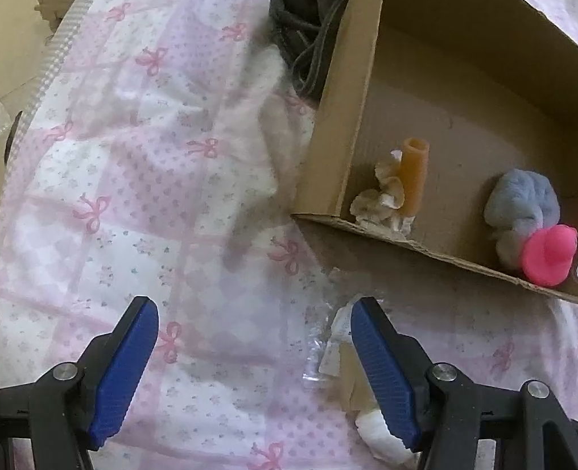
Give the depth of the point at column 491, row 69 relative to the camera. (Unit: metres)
The point at column 491, row 69 sits about 0.249m away.
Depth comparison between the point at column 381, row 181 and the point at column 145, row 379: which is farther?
The point at column 381, row 181 is farther.
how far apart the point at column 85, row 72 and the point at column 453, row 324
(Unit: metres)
Estimated: 0.348m.
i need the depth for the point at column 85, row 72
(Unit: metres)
0.229m or so.
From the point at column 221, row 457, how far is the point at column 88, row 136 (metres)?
Just about 0.224m.
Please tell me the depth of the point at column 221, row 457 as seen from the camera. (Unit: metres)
0.156m.
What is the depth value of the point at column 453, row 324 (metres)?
The point at column 453, row 324 sits about 0.231m away.
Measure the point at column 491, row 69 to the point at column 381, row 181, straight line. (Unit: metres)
Roughly 0.166m in a straight line.
